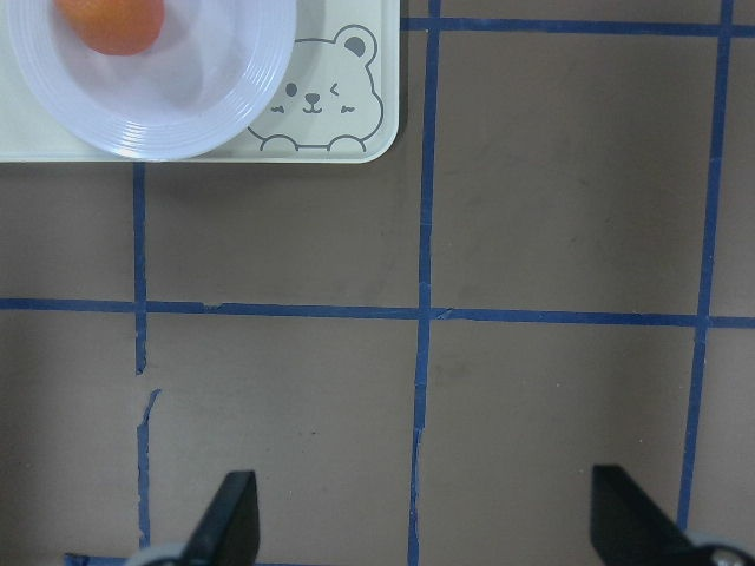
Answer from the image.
Q1. Camera-to-orange range? Answer in cm. Format: JSON
A1. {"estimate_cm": 39.1}

Q2. Estimate how far the round plate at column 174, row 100 sits to the left or right of the gripper tips. Answer in cm. Format: JSON Use signs: + is right.
A2. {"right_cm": -18.4}

Q3. What translation, sideways and vertical only, points the jaws at the orange? Answer in cm. Format: JSON Use signs: + is right and down.
A3. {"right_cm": -20.4, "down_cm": -22.1}

Q4. Where's the tray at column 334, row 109 relative to you, gripper frame, all three ways? Answer in cm. Format: JSON Use signs: + is right and down and forward.
A4. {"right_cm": -5.1, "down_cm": -17.5, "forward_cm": 30.9}

Q5. Estimate depth: the round plate. Answer in cm. Format: JSON
A5. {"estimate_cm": 45.1}

